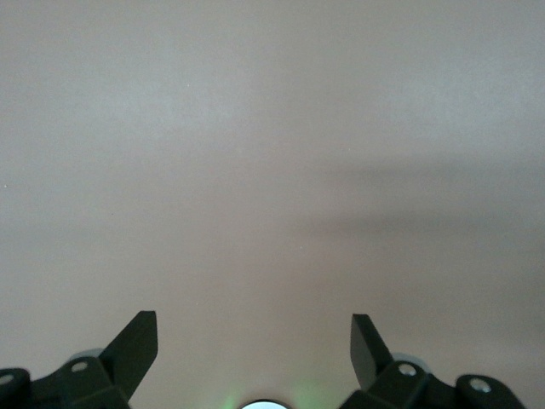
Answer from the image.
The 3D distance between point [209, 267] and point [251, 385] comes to 11 in.
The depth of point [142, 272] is 25 in.
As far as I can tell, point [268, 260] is 24 in from the camera.
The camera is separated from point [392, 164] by 23 in.
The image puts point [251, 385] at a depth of 27 in.
